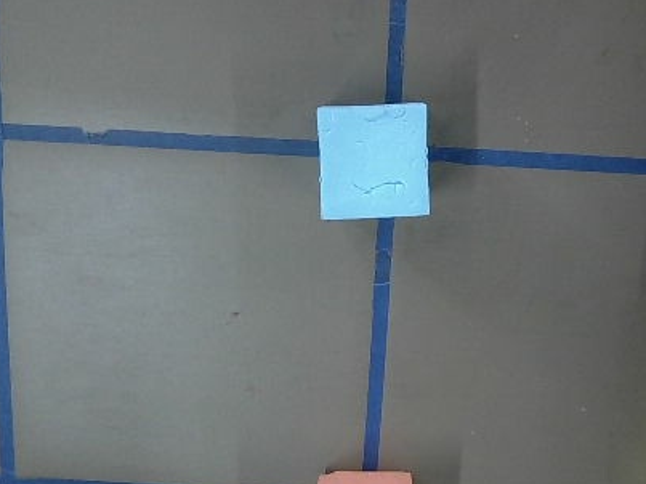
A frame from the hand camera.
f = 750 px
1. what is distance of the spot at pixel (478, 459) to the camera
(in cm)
49.4 cm
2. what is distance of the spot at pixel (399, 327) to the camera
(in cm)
47.9 cm
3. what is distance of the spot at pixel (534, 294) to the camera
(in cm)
46.7 cm
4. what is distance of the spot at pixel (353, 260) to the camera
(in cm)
47.2 cm
